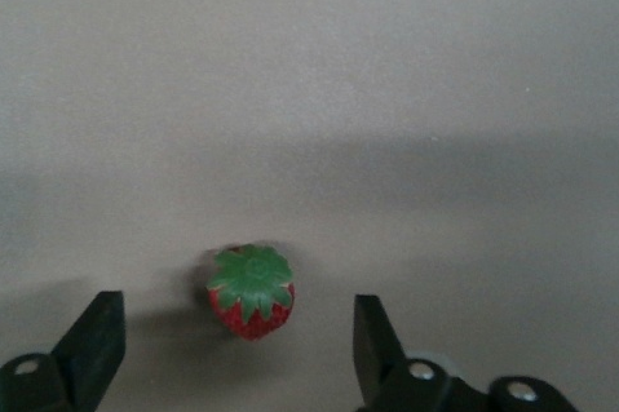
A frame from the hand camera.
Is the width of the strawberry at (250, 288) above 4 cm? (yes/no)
No.

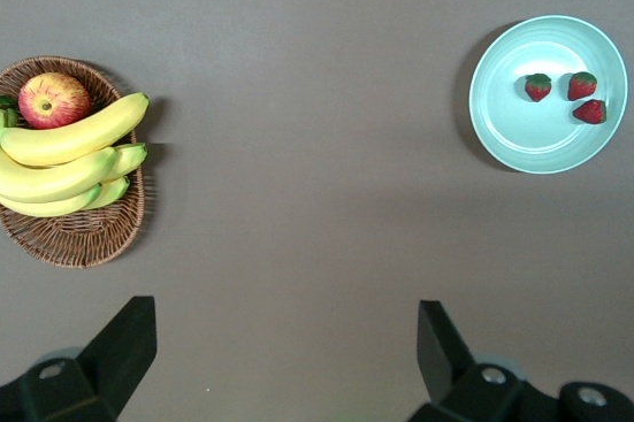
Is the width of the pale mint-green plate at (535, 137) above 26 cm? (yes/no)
No.

